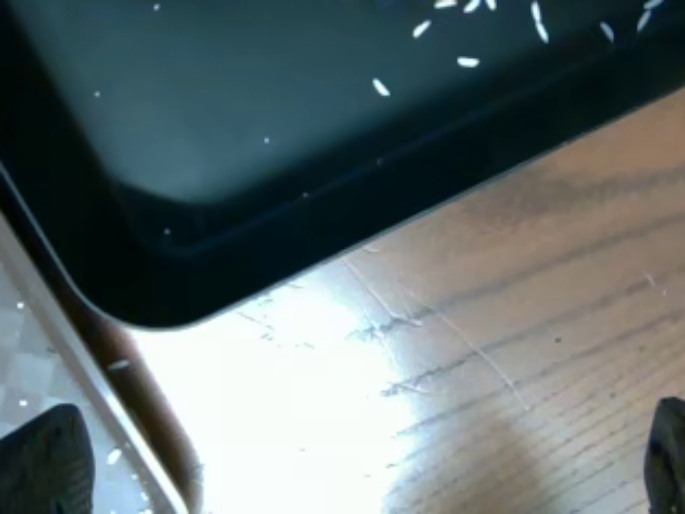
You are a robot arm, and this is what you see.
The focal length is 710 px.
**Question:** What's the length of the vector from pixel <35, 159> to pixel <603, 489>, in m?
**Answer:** Just about 0.225 metres.

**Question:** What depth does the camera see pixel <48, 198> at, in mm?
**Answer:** 186 millimetres or so.

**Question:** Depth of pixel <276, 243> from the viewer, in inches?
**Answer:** Somewhere near 8.3 inches.

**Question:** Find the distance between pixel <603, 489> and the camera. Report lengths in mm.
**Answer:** Approximately 265 millimetres.

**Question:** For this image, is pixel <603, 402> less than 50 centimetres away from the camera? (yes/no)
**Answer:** yes

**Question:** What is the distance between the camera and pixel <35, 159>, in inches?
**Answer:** I'd estimate 7.4 inches.

